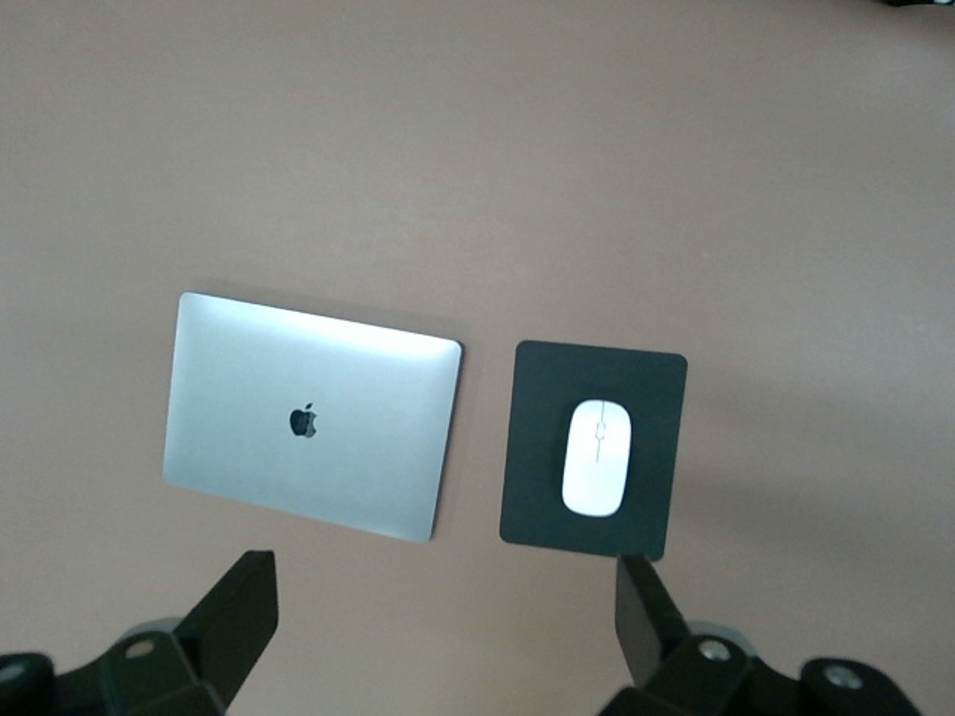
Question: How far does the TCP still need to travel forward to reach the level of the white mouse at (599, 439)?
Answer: About 15.4 inches.

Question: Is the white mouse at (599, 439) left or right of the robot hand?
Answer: Right!

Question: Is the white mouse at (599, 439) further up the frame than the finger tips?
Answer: Yes.

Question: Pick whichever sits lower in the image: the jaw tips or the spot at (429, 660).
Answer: The spot at (429, 660).

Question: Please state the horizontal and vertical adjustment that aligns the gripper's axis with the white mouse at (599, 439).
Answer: 4.8 inches right / 1.7 inches down.

